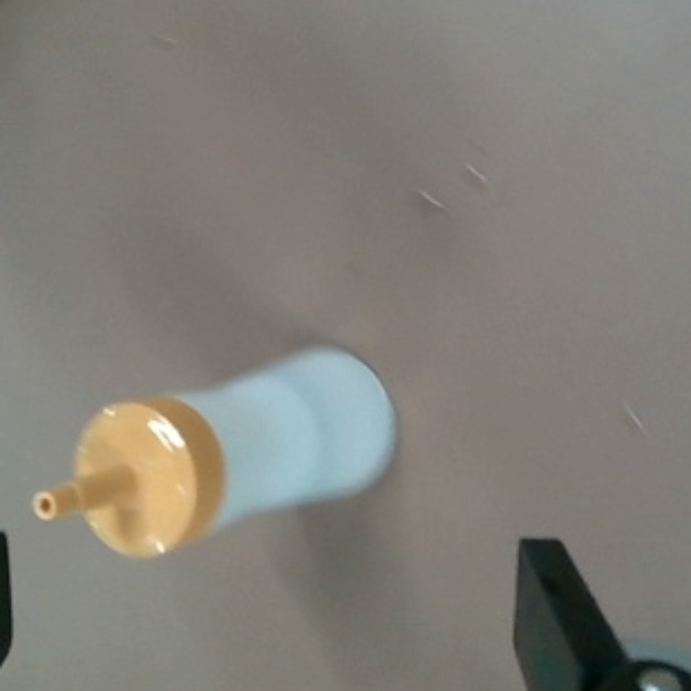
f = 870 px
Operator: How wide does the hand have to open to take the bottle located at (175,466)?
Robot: 4.6 centimetres
